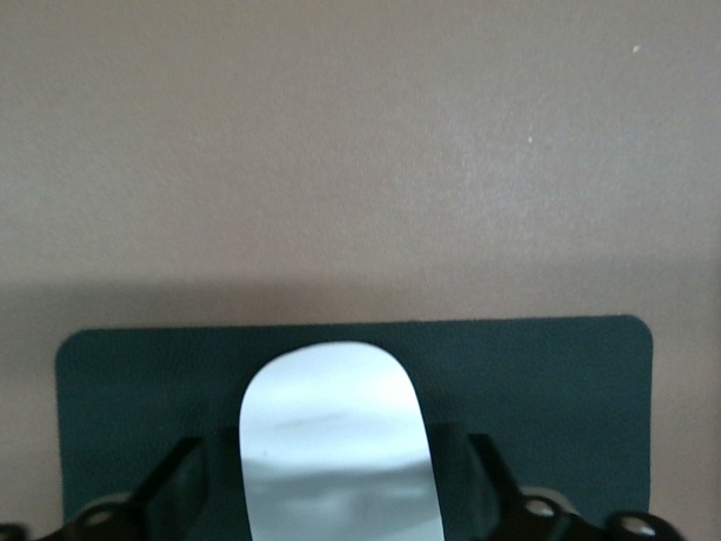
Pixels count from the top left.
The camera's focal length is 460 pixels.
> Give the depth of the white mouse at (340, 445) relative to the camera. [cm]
13.9 cm
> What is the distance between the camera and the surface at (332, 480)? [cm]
14.0 cm
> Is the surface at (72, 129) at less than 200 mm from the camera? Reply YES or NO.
YES
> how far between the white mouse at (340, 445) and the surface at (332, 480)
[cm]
1.1 cm
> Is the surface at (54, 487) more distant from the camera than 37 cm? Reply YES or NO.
NO
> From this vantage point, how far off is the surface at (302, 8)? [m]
0.147 m
